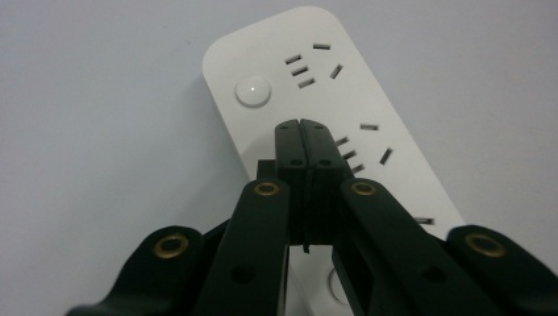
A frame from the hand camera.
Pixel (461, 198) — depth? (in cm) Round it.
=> Depth: 14 cm.
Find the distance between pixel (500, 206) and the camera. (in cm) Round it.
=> Somewhere near 14 cm.
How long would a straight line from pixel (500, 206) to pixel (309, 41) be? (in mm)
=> Straight line: 122 mm.
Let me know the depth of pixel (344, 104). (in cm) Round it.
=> 12 cm from the camera.
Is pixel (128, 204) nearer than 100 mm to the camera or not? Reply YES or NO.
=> NO.
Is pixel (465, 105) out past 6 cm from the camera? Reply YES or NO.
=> YES.
